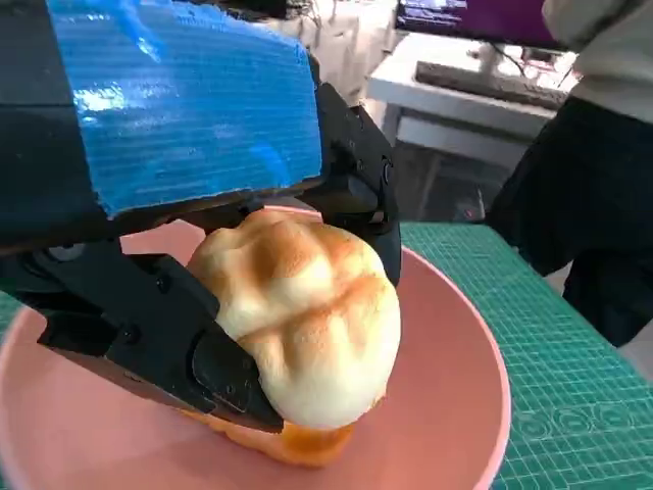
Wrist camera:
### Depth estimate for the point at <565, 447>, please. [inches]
approximately 9.7 in

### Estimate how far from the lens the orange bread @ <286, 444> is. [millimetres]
approximately 176 mm

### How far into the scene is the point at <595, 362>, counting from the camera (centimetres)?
approximately 31.6 cm

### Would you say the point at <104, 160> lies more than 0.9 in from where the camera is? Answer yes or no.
yes

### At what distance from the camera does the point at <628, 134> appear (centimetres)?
approximately 46.6 cm

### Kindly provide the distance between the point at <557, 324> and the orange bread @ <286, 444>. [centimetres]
approximately 28.4 cm

